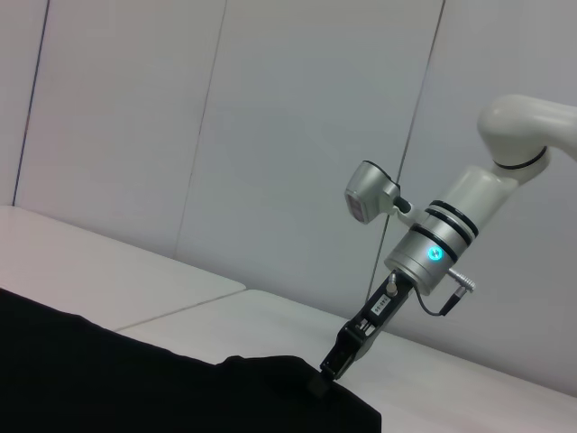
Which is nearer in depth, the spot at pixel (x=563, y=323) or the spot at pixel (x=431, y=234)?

the spot at pixel (x=431, y=234)

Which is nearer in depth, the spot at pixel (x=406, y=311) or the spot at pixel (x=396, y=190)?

the spot at pixel (x=396, y=190)

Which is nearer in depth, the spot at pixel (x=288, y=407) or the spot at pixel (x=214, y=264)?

the spot at pixel (x=288, y=407)

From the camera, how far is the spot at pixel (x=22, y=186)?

about 110.6 cm

